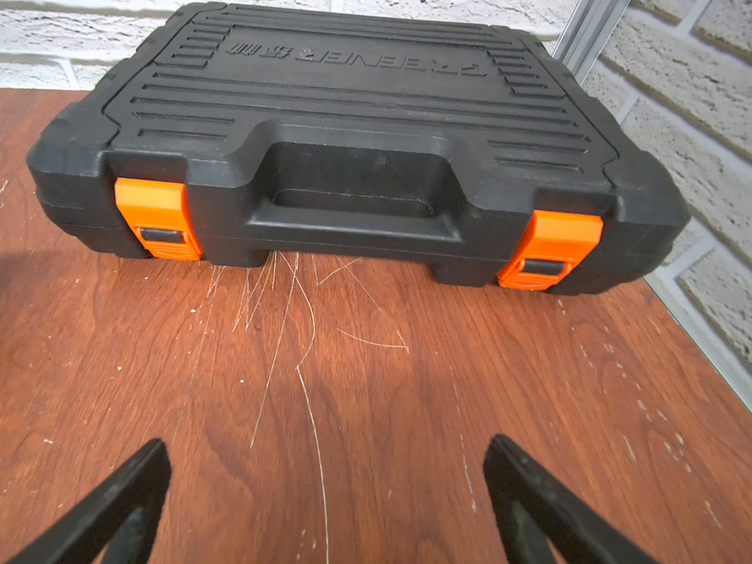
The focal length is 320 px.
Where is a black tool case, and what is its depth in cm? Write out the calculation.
Pixel: (346, 135)
Opposite edges: (53, 120), (666, 171)
Size in pixels = √((666 - 53)² + (171 - 120)²) = 615 px
Real size ≈ 33.5 cm
Distance from the camera = focal length × real size / size in pixels = 320 × 33.5 / 615 = 17.4 cm
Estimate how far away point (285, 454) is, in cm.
15.3
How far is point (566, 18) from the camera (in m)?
0.360
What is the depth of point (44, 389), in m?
0.164
